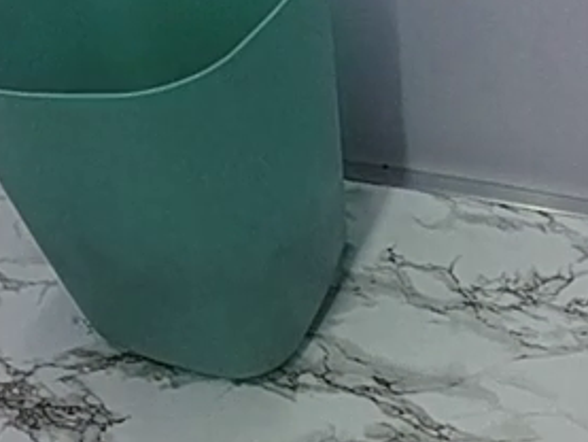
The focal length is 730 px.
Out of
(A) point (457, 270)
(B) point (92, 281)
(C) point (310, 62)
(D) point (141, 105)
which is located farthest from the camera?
(A) point (457, 270)

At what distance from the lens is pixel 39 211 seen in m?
0.417

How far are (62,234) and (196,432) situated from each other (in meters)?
0.167

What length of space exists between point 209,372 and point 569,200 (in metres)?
0.326

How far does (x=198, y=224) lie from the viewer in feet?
1.277

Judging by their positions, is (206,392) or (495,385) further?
(206,392)

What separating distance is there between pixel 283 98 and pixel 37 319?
1.062ft

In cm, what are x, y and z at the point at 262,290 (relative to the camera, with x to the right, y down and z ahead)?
(-1.9, 4.2, 44.5)

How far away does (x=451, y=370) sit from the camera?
1.616 ft

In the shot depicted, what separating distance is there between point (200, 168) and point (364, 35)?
0.875ft

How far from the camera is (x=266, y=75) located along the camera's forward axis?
36.5 cm

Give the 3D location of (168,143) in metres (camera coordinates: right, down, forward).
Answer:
(-0.060, -0.037, 0.345)

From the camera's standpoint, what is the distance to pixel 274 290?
45.4 cm

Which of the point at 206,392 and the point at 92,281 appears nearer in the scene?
the point at 92,281

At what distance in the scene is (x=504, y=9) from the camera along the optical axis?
0.511 m

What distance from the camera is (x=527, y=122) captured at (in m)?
0.569

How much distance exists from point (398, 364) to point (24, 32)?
34.4cm

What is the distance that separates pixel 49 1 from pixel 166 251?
0.687ft

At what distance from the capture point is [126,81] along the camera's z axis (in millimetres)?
552

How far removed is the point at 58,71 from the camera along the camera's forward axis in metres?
0.499

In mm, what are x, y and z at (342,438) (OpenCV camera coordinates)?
(32, 144, 469)

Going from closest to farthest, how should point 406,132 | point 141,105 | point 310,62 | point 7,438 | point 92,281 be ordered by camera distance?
point 141,105 → point 310,62 → point 92,281 → point 7,438 → point 406,132

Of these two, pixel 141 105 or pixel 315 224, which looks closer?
pixel 141 105
